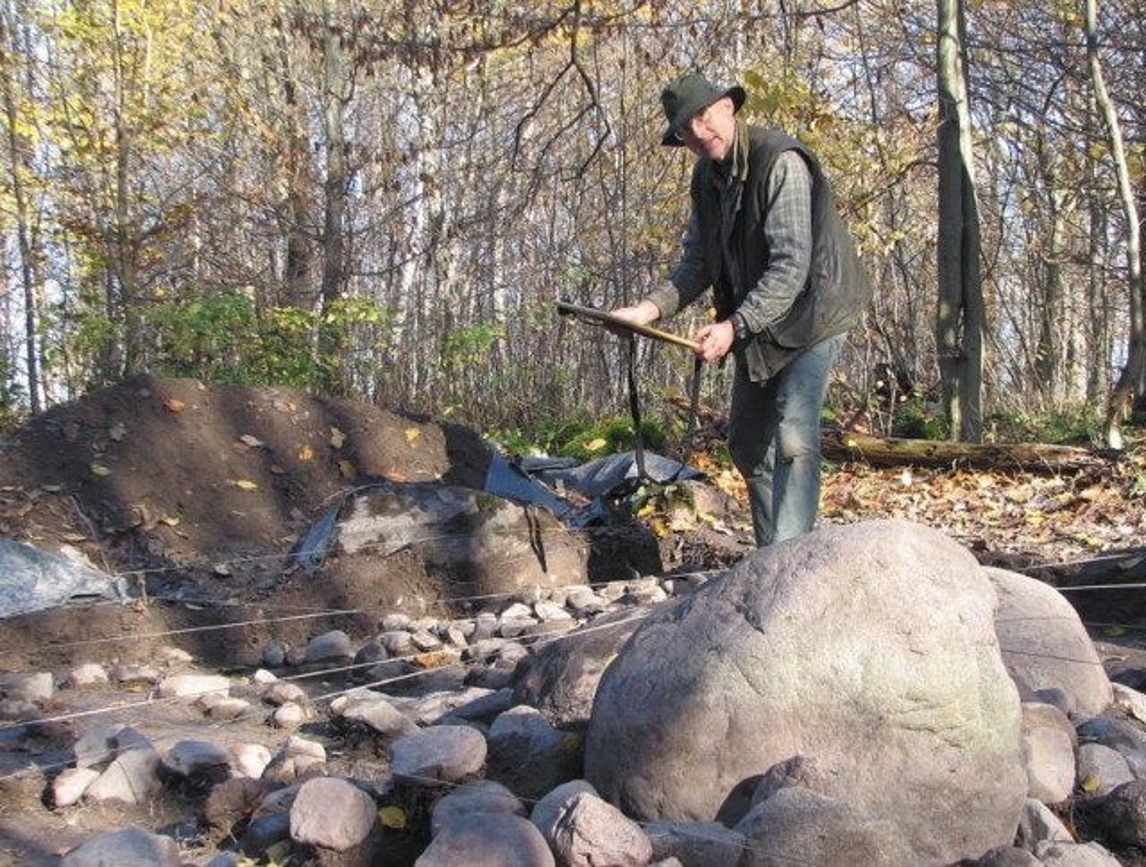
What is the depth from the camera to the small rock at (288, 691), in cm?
383.8
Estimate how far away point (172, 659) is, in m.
4.75
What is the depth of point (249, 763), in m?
2.96
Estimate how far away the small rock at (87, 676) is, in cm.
427.3
